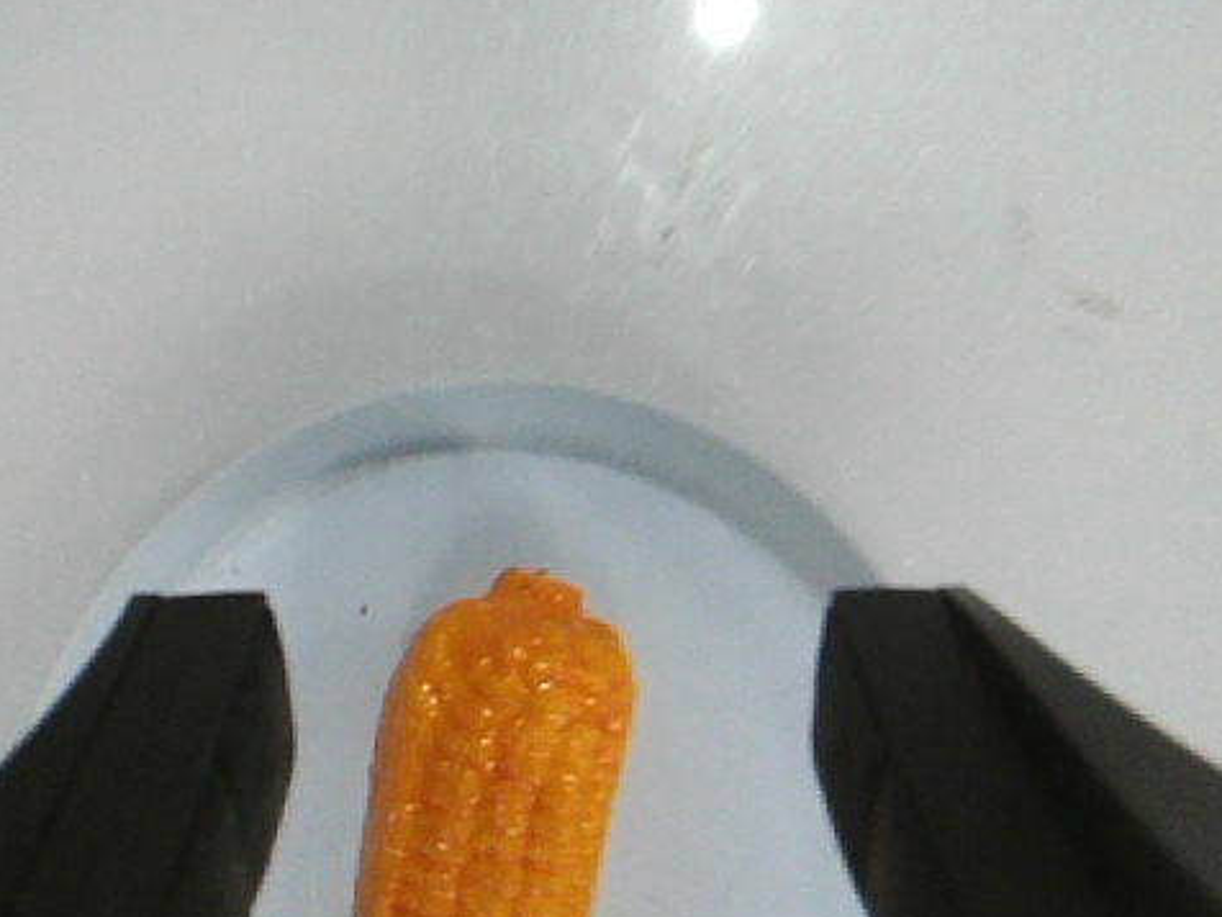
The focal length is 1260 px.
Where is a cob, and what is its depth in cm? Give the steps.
Pixel: (491, 792)
Edge pixels: (375, 772), (611, 805)
Apparent size = √((611 − 375)² + (805 − 772)²) = 238 px
Actual size ≈ 4.0 cm
Distance from the camera = focal length × actual size ÷ apparent size = 1260 × 4.0 ÷ 238 = 21.2 cm
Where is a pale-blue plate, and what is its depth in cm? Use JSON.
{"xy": [735, 535], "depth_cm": 25.3}
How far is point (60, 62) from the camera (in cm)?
27.3
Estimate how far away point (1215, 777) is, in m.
0.080
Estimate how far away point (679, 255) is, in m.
0.265
